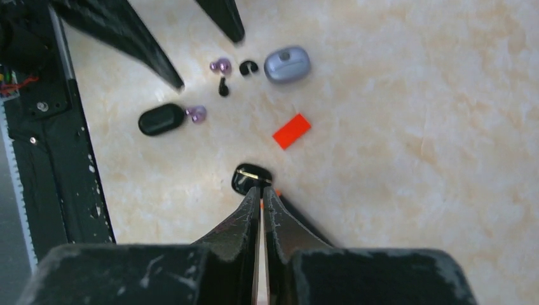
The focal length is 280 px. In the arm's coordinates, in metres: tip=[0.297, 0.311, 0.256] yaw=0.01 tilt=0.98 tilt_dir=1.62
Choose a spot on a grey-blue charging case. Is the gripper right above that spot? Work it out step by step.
Grey-blue charging case: at (287, 64)
Spot straight below the gripper: (273, 188)
Gap right in the picture ≈ 0.019 m
Gap up in the picture ≈ 0.164 m
Picture right, in the arm's axes = (cos(yaw), sin(yaw)) = (cos(0.01), sin(0.01)) = (1.000, 0.010)
Picture up, in the arm's axes = (-sin(yaw), cos(yaw)) = (-0.010, 1.000)
Move = gap right × picture right + gap up × picture up = 0.019 × (1.000, 0.010) + 0.164 × (-0.010, 1.000) = (0.017, 0.164) m
New position = tip + move = (0.297, 0.311) + (0.017, 0.164) = (0.314, 0.475) m
Length of the move = √(0.017² + 0.164²) = 0.165 m
Lined up (within 0.02 m)? 0.165 ≥ 0.02, so no
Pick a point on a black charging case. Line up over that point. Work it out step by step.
Black charging case: at (161, 119)
Spot straight below the gripper: (273, 188)
Gap right in the picture ≈ -0.157 m
Gap up in the picture ≈ 0.094 m
Picture right, in the arm's axes = (cos(yaw), sin(yaw)) = (cos(0.01), sin(0.01)) = (1.000, 0.010)
Picture up, in the arm's axes = (-sin(yaw), cos(yaw)) = (-0.010, 1.000)
Move = gap right × picture right + gap up × picture up = -0.157 × (1.000, 0.010) + 0.094 × (-0.010, 1.000) = (-0.158, 0.092) m
New position = tip + move = (0.297, 0.311) + (-0.158, 0.092) = (0.139, 0.403) m
Length of the move = √((-0.158)² + 0.092²) = 0.183 m
Lined up to begin with (within 0.02 m)? 0.183 ≥ 0.02, so no
